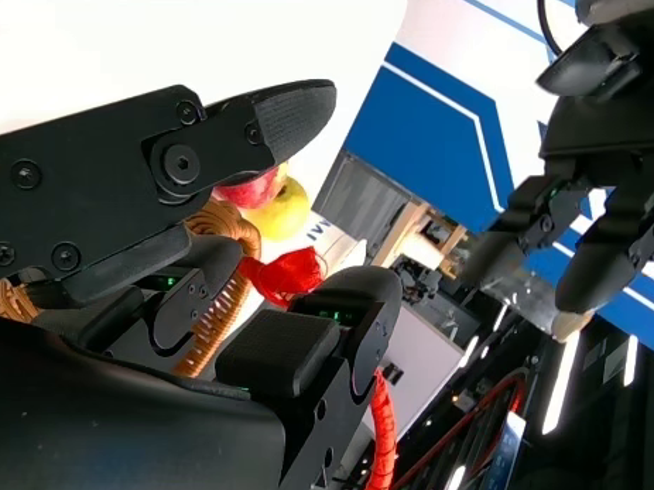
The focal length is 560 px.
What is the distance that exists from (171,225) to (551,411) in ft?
16.19

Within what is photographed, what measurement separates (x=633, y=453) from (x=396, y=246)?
2.93 m

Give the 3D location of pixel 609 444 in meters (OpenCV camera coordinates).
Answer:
(1.844, 1.305, 3.729)

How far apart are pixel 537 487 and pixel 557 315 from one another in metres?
3.04

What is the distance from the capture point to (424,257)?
1559mm

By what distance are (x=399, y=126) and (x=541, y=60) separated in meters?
0.32

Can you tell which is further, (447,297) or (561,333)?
(447,297)

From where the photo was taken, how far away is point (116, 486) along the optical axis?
6.2cm

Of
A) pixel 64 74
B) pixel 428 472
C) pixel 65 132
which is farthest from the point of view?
pixel 428 472

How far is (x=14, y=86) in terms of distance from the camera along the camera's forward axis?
229 millimetres

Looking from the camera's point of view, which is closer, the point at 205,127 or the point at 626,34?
the point at 205,127

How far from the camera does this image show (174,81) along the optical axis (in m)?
0.33

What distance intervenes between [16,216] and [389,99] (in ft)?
4.10

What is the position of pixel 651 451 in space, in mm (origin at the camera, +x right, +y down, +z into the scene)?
(1917, 1222, 3384)

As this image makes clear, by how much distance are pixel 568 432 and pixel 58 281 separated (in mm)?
4692

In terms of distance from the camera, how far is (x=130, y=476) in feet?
0.21

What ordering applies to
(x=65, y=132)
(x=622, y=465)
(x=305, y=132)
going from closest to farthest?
(x=65, y=132), (x=305, y=132), (x=622, y=465)

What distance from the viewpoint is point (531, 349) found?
5312 mm

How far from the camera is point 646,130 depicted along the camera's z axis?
0.29 metres

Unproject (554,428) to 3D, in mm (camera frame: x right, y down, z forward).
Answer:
(1734, 1407, 4344)

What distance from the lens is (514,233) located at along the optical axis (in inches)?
12.71

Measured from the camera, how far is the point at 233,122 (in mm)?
92

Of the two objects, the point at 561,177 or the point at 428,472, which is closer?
the point at 561,177
